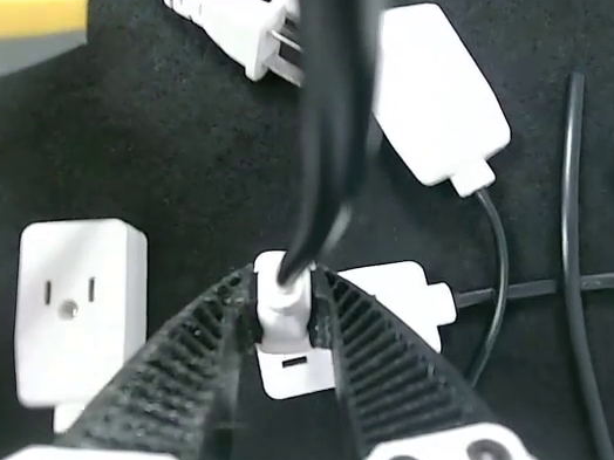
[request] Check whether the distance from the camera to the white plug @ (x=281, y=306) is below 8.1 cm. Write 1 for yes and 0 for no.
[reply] 0
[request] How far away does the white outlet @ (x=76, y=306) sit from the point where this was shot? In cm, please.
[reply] Approx. 14.5 cm.
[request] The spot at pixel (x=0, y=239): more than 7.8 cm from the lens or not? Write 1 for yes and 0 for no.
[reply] 1
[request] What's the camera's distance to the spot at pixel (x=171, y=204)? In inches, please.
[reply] Approx. 6.7 in.
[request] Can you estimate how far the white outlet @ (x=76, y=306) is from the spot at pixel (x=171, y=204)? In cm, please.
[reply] Approx. 4.2 cm.
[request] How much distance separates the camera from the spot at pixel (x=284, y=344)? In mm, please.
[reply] Approx. 127 mm.
